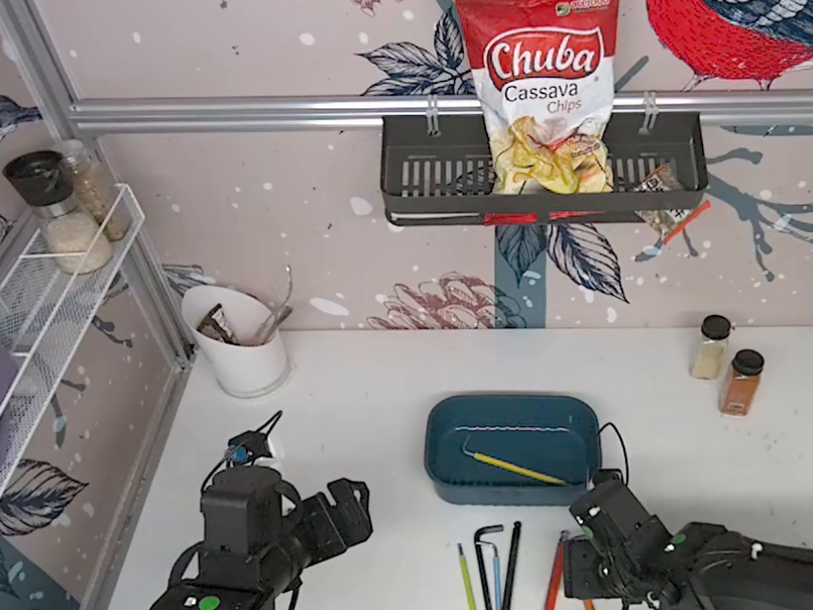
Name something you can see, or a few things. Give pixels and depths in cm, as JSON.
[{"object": "long black hex key", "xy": [516, 528], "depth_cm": 100.3}, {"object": "yellow sleeved hex key", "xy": [463, 439], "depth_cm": 109.2}, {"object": "brown spice jar", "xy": [738, 398], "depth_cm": 110.1}, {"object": "teal plastic storage box", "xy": [476, 446], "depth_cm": 109.8}, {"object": "pale spice jar", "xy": [709, 362], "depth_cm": 115.9}, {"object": "white utensil holder cup", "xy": [247, 357], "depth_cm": 112.2}]
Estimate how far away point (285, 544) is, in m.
0.680
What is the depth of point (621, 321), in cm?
126.0
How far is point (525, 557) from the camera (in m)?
0.981
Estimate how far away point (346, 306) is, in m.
1.237
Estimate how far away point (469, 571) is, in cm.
96.7
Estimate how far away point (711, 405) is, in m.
1.138
